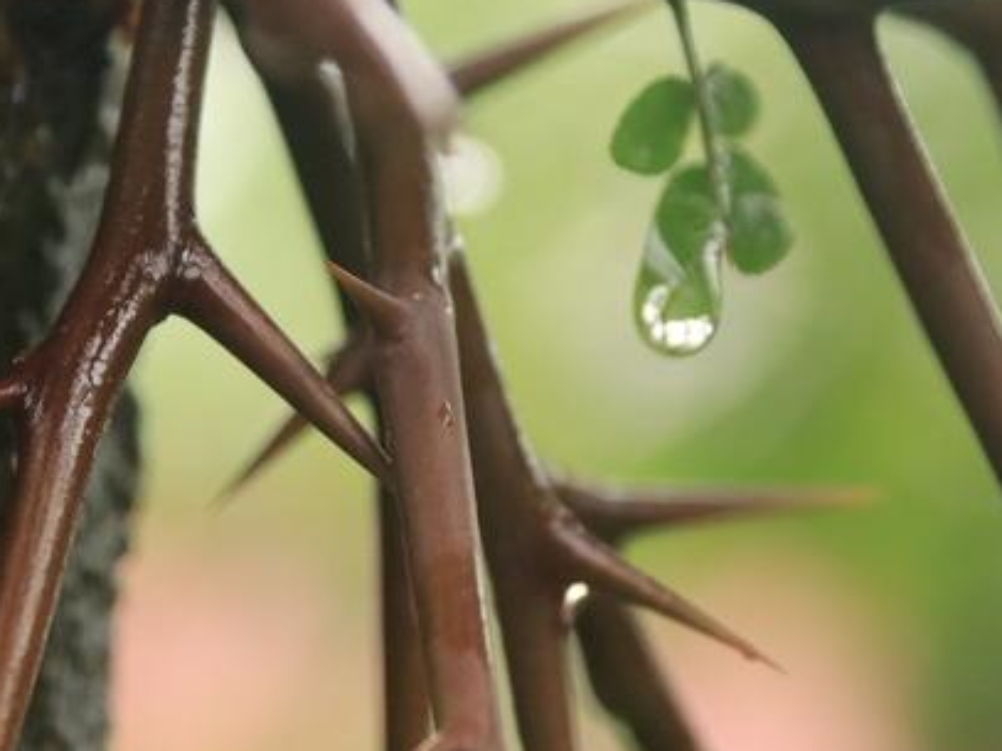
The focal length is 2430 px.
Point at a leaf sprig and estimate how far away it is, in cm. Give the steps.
Location: (697, 198)
Opposite edges: (685, 6), (697, 350)
Size in pixels = sqrt((697 - 685)^2 + (350 - 6)^2) = 344 px
Actual size ≈ 2.1 cm
Distance from the camera = focal length * actual size / size in pixels = 2430 * 2.1 / 344 = 14.8 cm
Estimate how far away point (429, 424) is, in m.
0.119
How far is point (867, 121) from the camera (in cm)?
14.2
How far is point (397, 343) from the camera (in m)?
0.121
